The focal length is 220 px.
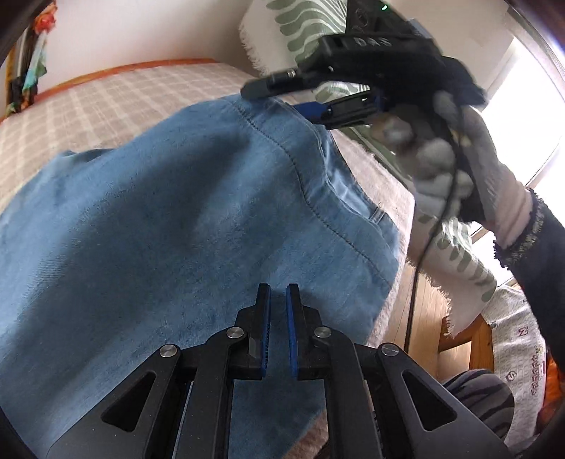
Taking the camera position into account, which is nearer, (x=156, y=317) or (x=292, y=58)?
(x=156, y=317)

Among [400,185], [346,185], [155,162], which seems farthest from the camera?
[400,185]

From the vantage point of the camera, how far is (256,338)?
0.243ft

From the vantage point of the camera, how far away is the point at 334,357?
0.199 ft

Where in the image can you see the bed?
(105, 92)

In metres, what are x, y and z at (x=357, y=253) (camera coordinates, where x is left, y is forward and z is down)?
(-0.058, 0.149, 0.011)

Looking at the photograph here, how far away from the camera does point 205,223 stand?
12.4 centimetres

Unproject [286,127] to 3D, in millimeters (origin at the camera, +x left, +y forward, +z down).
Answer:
(-7, 146, -82)

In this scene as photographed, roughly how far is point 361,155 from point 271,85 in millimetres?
285

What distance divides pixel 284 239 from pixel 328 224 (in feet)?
0.125

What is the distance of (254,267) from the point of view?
0.127 m

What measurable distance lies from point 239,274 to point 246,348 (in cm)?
5.5

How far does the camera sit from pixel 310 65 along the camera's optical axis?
0.104m

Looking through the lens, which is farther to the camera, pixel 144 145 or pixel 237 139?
pixel 237 139

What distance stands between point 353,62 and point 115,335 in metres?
0.198

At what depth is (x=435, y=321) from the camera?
2.705 feet

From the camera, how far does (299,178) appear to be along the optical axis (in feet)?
0.498

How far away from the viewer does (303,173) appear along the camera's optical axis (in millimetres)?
153
